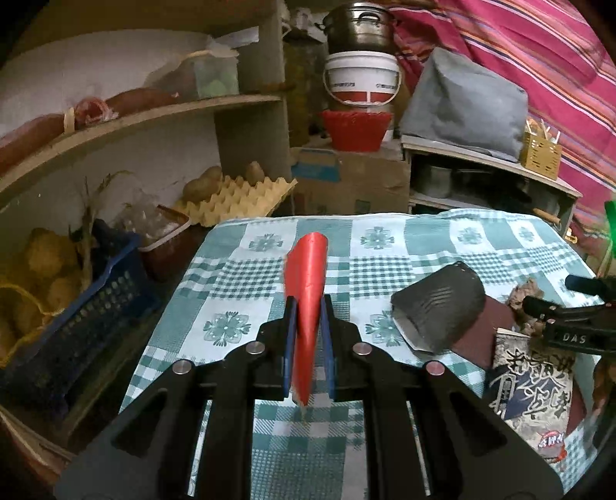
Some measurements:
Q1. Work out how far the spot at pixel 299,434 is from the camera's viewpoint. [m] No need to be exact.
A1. Approx. 0.13 m.

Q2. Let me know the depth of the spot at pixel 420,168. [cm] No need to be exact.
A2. Approx. 76 cm.

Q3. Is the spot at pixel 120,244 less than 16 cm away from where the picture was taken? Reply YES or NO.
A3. NO.

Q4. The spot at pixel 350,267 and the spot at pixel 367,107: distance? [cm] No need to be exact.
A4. Approx. 73 cm.

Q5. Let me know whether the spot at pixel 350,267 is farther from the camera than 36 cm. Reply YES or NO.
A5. NO.

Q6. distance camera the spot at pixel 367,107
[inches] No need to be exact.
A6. Approx. 29 in.

